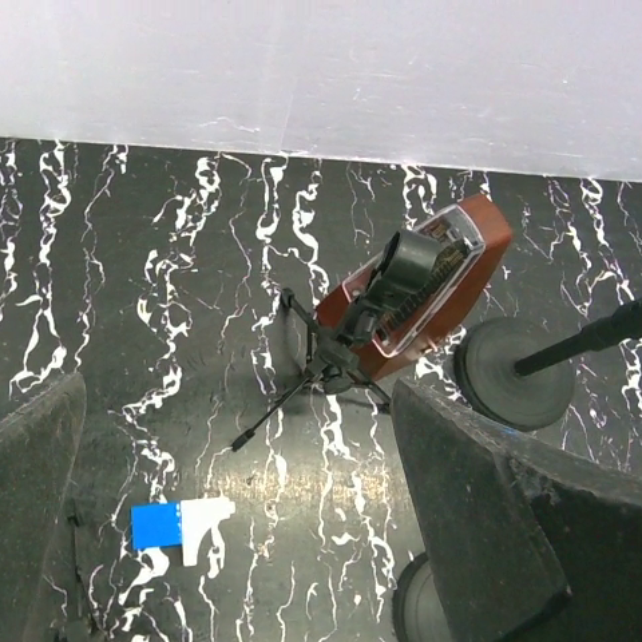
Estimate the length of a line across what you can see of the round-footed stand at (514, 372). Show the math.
Actual size ≈ 11.6 cm
Opposite edges: (460, 345), (570, 400)
Apparent size = √((570 − 460)² + (400 − 345)²) = 123 px
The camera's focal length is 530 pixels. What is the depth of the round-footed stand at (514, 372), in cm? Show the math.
Distance from the camera = focal length × actual size / apparent size = 530 × 11.6 / 123 = 50.0 cm
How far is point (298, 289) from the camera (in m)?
0.530
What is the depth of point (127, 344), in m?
0.491
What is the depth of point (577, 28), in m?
0.445
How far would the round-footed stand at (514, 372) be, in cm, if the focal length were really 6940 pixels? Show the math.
Distance from the camera = focal length × actual size / apparent size = 6940 × 11.6 / 123 = 654.5 cm
